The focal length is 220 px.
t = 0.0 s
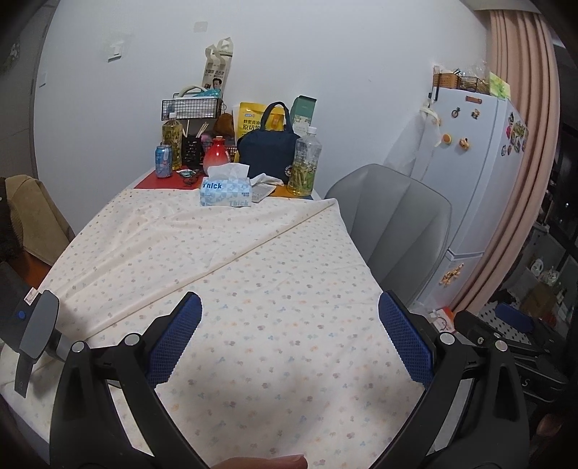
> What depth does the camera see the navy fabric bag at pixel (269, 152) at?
72.5 centimetres.
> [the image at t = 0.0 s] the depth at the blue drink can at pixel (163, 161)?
65.7 centimetres.
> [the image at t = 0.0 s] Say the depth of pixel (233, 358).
24.1 centimetres.
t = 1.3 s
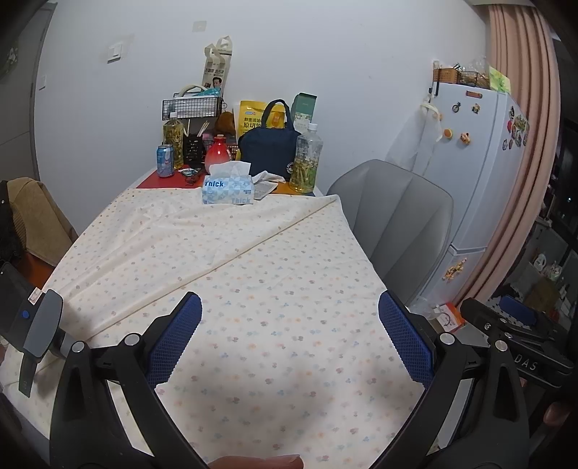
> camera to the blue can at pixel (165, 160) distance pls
66.2 centimetres.
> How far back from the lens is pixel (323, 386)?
22.1 centimetres.
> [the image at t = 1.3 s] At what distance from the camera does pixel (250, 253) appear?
42.4 centimetres.
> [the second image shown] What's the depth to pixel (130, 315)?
24.7 centimetres.
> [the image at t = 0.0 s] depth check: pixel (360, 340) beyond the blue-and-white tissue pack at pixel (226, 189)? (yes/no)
No.
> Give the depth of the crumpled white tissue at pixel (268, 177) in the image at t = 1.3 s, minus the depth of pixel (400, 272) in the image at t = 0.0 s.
11.3 centimetres.
